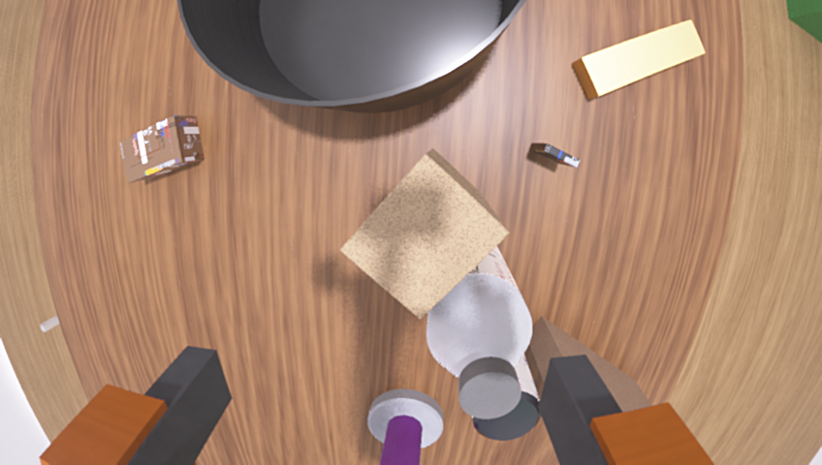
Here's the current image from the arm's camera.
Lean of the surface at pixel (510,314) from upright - 27 deg
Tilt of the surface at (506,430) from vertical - 90 deg
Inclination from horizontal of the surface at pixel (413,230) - 0 deg
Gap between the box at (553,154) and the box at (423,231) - 6.1 cm
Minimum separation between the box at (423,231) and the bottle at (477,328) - 0.5 cm
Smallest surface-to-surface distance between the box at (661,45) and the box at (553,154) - 6.4 cm
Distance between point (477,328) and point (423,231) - 5.9 cm
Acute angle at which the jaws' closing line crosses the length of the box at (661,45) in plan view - 26 deg
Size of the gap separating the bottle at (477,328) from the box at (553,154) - 9.0 cm
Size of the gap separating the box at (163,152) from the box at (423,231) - 20.5 cm
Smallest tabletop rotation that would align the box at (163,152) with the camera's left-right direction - 11 deg
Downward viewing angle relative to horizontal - 75 deg
